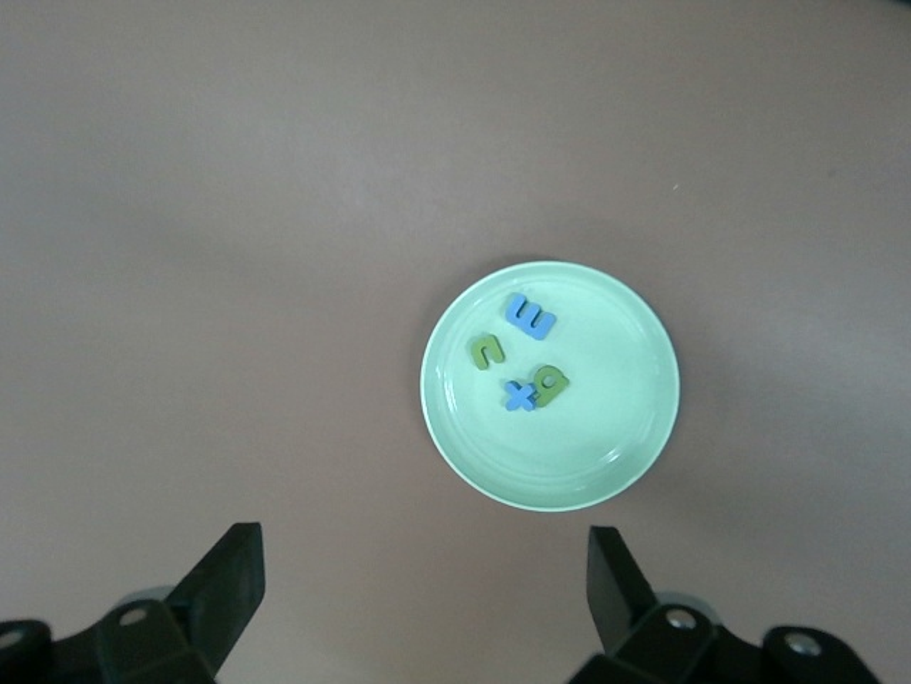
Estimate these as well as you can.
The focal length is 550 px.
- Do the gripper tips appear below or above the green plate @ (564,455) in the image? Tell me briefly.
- The gripper tips appear below the green plate @ (564,455) in the image.
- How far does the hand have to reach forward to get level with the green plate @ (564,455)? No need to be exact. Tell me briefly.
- 29 cm.
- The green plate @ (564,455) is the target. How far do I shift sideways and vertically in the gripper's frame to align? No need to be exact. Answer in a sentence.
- It's 10 cm right and 5 cm down.
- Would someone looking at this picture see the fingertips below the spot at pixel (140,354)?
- Yes.
